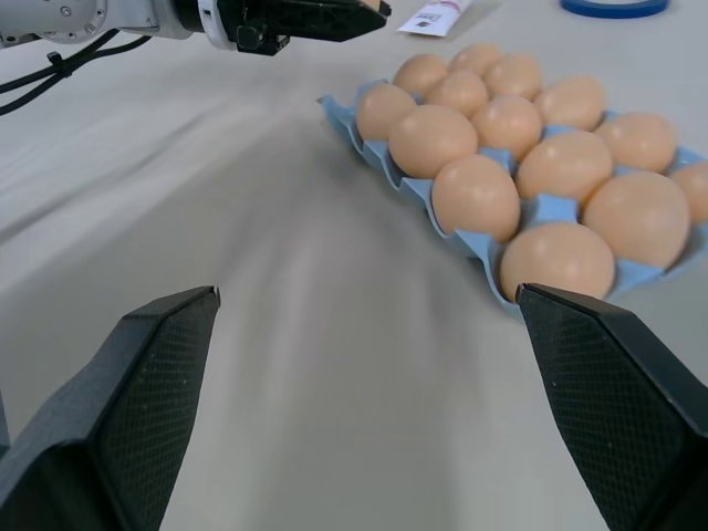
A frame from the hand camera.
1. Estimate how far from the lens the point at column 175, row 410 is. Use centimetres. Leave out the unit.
7.7
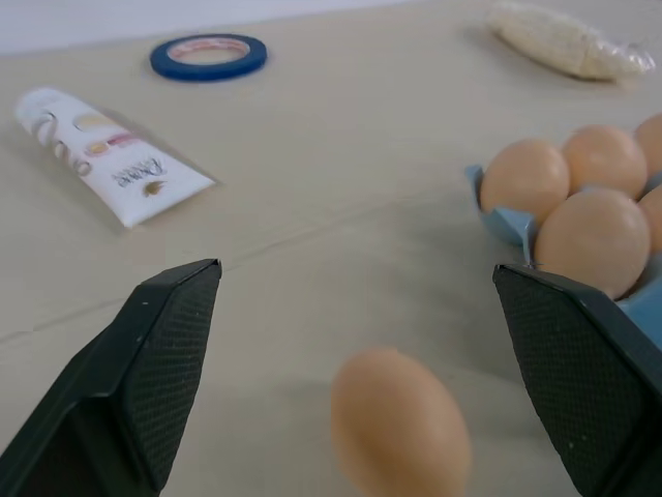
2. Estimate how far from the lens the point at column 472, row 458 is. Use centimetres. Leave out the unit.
13.3
